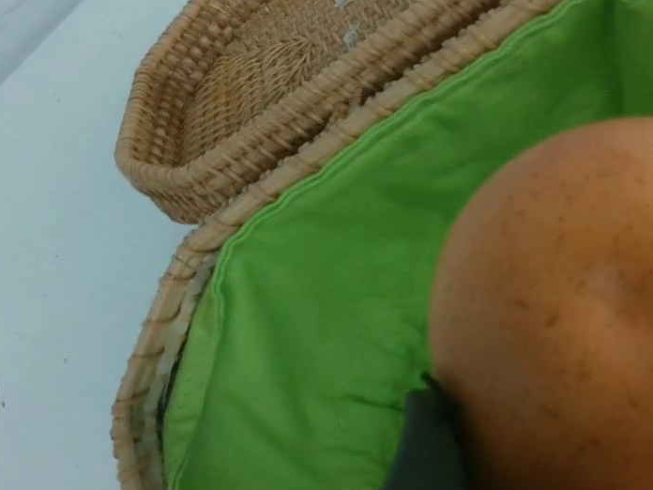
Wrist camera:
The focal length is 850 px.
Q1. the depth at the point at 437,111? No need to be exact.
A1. 0.22 m

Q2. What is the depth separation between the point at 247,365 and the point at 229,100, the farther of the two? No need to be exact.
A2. 0.11 m

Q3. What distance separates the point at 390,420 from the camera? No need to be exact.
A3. 0.26 m

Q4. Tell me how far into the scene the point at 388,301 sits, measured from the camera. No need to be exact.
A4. 0.26 m

